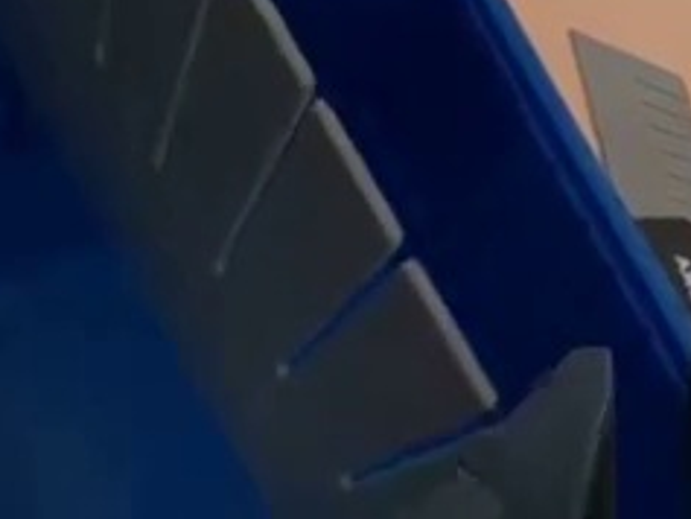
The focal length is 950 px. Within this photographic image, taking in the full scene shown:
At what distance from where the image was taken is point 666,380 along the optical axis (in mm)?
450

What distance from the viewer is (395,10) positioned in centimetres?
56.1

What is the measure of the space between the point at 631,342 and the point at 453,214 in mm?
144

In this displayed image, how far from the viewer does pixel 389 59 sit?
1.901ft

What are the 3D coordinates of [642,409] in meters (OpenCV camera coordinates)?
(0.151, 0.077, 0.467)

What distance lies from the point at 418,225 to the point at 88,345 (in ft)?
0.640

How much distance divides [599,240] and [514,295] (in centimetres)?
7.8

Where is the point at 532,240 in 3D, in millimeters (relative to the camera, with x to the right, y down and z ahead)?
(102, -10, 510)

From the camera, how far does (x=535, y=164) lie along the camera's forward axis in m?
0.494

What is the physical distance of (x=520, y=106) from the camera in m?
0.493

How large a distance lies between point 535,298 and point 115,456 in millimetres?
232

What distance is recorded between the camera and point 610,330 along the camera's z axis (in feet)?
1.554

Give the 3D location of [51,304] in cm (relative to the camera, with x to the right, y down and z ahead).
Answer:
(-15.2, 2.3, 55.4)

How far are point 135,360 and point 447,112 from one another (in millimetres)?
219

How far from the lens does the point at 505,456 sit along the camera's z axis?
7.6cm

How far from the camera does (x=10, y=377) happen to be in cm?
53.2

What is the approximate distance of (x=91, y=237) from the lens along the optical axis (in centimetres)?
57.8

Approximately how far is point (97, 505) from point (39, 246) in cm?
14.7
